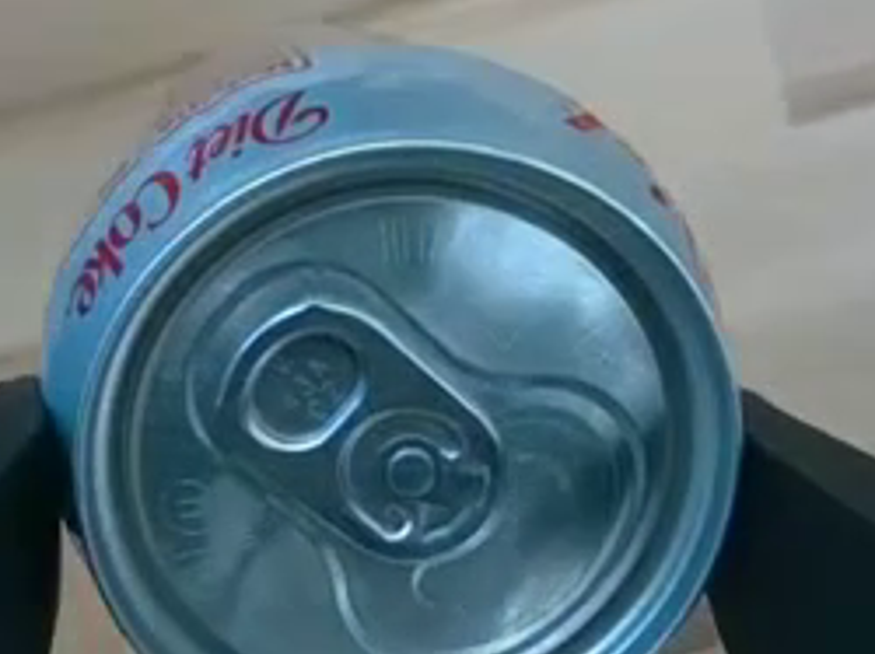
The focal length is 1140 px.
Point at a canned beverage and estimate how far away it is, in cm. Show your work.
Location: (386, 372)
Opposite edges: (73, 480), (716, 323)
Apparent size = sqrt((716 - 73)^2 + (480 - 323)^2) = 662 px
Actual size ≈ 5.3 cm
Depth = focal length * actual size / apparent size = 1140 * 5.3 / 662 = 9.1 cm
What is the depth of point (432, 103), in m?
0.092
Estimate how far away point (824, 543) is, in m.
0.081
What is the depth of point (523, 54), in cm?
28.2
